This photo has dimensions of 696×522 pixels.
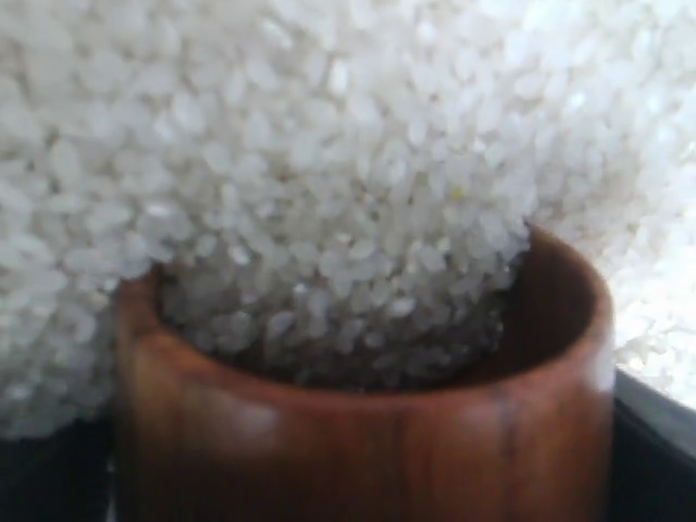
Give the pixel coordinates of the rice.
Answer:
(327,163)

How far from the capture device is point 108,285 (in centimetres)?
7.6

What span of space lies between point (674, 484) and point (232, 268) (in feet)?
0.225

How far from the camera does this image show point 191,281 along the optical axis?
82 millimetres

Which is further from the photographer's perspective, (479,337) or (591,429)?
(479,337)

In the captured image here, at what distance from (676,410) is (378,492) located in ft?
0.163

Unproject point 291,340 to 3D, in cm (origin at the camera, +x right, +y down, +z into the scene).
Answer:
(-0.9, 1.7, 9.1)

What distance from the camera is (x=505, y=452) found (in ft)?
0.204

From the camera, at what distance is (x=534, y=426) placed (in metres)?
0.063

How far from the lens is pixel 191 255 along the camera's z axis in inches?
3.15

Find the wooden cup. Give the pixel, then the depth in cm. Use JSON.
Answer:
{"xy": [359, 436], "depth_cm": 5.8}

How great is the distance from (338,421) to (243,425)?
1.1cm

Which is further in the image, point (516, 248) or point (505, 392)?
point (516, 248)

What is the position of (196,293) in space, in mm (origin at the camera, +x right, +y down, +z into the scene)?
(-23, 8, 83)

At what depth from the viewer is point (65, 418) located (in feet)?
0.259

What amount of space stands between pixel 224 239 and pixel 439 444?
0.042 meters

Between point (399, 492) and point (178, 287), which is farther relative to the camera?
point (178, 287)

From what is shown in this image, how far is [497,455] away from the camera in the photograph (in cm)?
6.2

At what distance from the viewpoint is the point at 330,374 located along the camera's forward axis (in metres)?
0.096
